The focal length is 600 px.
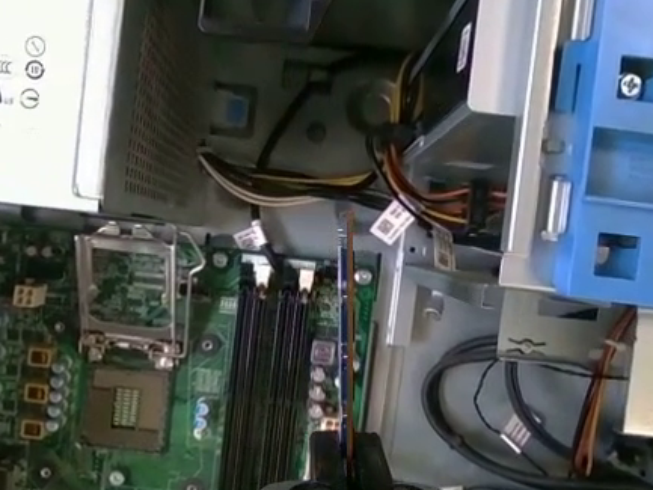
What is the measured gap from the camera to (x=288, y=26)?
159mm

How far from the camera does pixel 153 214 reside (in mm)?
210

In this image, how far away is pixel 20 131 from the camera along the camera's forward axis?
0.15 metres

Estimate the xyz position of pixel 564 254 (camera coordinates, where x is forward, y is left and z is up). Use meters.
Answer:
(0.151, -0.060, -0.002)

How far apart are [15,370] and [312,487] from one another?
0.23 metres

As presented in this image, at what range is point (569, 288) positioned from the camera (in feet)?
0.49

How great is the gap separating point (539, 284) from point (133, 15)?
0.13 metres

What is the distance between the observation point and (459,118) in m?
0.17

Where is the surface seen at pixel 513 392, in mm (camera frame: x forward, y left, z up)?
(287, -90, -71)

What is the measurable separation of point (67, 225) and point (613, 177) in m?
0.26

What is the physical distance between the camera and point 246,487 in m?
0.29

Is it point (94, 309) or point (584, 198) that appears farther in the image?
point (94, 309)

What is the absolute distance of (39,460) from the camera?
0.29 m

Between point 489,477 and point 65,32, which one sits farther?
point 489,477

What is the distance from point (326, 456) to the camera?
0.479 feet

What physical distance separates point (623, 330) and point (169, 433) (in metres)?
0.22

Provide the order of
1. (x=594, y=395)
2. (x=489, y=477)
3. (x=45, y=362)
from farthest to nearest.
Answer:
(x=489, y=477)
(x=45, y=362)
(x=594, y=395)
